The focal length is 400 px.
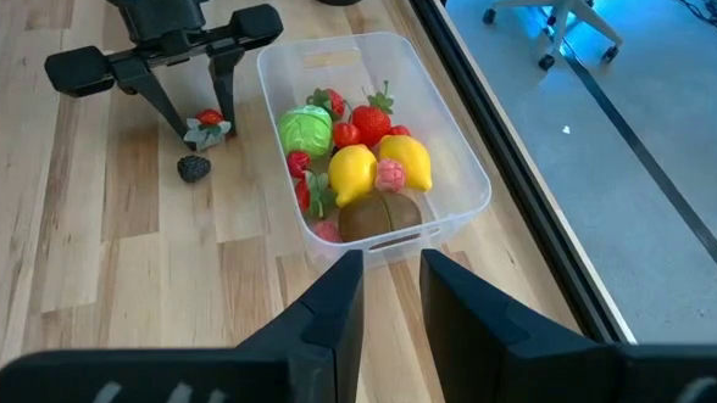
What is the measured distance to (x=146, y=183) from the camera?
1.117ft

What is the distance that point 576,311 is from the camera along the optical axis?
0.325 m

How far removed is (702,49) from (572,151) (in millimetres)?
1236

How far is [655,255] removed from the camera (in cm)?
138.2

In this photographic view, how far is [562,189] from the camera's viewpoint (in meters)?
1.478

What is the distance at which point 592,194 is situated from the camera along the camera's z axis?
4.875 feet

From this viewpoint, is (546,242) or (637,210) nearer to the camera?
(546,242)

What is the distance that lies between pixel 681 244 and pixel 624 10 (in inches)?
57.68

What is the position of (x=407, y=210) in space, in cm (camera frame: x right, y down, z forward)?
(3.9, 0.7, 31.6)

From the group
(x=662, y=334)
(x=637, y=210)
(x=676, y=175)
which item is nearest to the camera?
(x=662, y=334)

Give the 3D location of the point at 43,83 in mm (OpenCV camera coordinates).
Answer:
(-307, -115, 380)

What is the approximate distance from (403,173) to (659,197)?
1.641 metres

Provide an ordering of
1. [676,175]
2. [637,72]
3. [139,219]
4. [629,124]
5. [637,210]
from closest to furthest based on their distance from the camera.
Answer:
[139,219]
[637,210]
[676,175]
[629,124]
[637,72]

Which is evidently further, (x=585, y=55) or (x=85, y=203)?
(x=585, y=55)

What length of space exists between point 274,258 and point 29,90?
295mm

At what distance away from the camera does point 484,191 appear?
0.302m

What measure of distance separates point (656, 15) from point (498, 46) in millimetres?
1087

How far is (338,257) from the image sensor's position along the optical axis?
0.282 m

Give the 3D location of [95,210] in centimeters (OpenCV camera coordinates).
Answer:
(-21.6, 0.7, 32.2)

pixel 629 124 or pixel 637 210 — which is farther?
pixel 629 124

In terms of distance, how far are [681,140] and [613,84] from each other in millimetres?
374

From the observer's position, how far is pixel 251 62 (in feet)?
1.411

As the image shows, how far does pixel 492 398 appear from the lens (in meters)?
0.062
